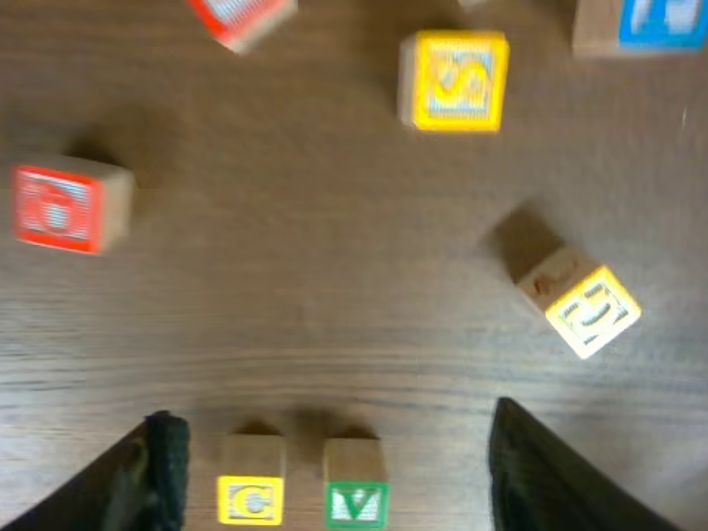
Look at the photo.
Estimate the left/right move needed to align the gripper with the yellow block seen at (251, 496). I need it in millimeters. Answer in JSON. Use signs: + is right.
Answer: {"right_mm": -32}
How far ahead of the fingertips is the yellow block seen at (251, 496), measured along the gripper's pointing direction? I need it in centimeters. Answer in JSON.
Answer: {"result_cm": 8.0}
